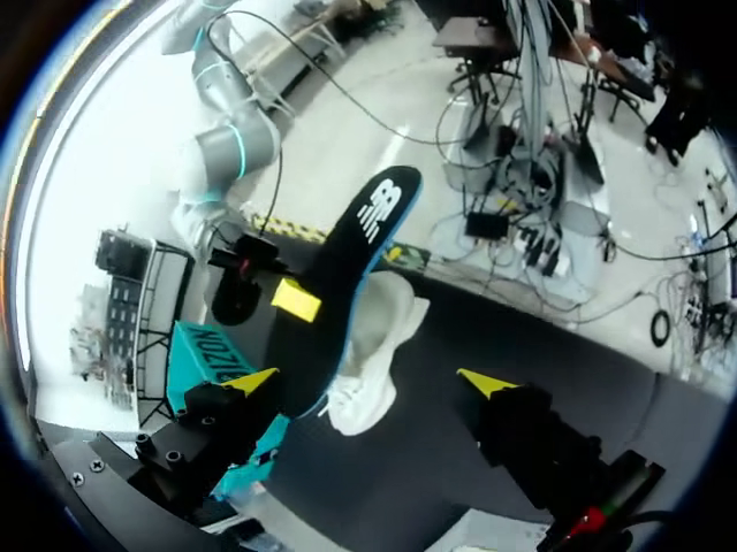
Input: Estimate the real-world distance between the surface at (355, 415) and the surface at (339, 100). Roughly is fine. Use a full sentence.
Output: The direct distance between the surface at (355, 415) and the surface at (339, 100) works out to 106 in.
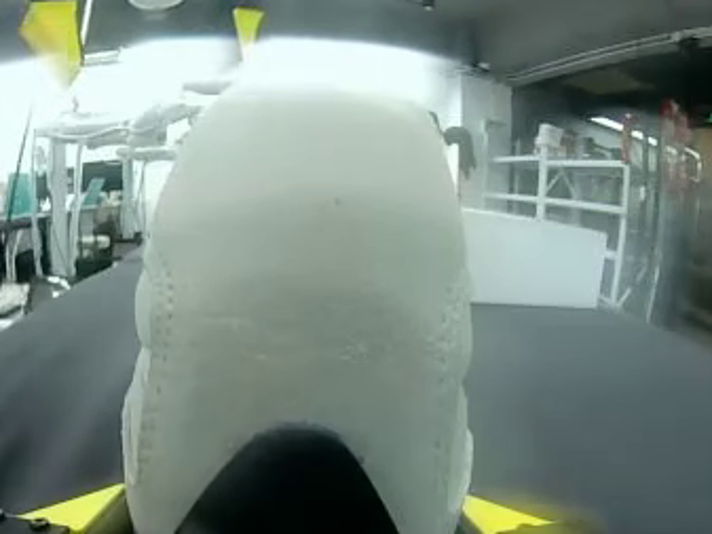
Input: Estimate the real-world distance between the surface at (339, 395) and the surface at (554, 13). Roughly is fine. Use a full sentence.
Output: The direct distance between the surface at (339, 395) and the surface at (554, 13) works out to 187 in.
